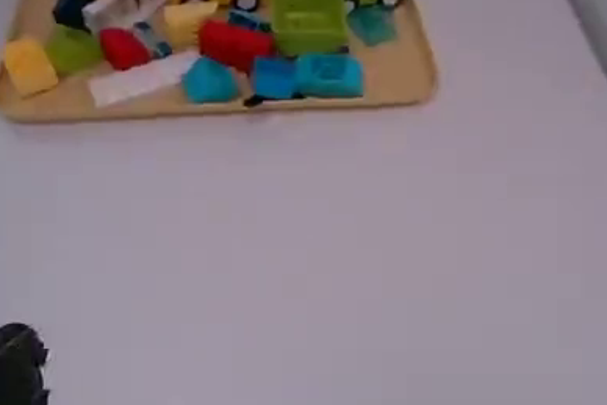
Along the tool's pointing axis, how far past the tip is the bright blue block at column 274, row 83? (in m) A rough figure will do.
0.40 m.
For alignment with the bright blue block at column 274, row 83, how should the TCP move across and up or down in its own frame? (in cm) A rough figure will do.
Left 5 cm, down 11 cm.
